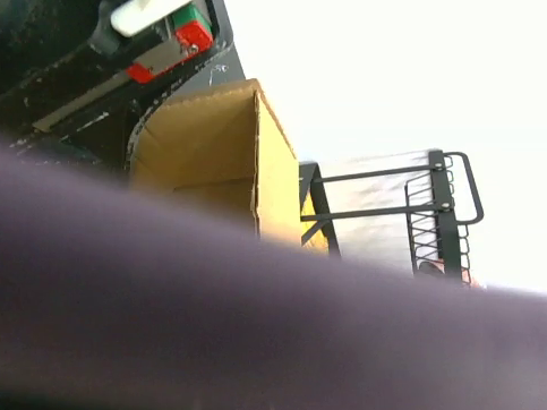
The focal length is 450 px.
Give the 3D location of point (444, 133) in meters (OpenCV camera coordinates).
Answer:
(0.228, -0.096, 0.596)

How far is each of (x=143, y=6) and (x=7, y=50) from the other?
1.26 inches

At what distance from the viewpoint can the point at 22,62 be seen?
90 mm

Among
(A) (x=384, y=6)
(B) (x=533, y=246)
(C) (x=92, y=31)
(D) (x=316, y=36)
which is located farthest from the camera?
(B) (x=533, y=246)

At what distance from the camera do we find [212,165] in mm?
169

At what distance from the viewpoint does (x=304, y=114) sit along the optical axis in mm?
636

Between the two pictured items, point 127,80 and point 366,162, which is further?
point 366,162

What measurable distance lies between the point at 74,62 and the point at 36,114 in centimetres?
2.2

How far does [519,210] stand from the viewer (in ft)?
2.050

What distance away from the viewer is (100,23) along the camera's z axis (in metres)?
0.084

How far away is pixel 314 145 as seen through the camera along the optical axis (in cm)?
66.0

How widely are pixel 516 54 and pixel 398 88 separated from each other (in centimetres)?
13.8

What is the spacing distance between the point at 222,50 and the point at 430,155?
21.76 inches

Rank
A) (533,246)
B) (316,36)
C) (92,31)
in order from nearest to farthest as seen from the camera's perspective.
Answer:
(92,31) < (316,36) < (533,246)

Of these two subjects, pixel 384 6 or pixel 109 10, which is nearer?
pixel 109 10

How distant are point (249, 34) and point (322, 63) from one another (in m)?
0.103

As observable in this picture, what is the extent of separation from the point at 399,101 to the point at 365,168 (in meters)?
0.112

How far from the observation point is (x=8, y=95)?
3.62 inches

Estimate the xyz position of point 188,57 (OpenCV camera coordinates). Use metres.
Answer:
(-0.019, -0.033, 0.101)

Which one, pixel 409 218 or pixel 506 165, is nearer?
pixel 409 218

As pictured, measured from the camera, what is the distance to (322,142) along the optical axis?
2.145 feet

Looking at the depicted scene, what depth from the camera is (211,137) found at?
0.164 metres

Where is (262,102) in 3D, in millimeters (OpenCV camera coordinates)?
(-4, -36, 156)
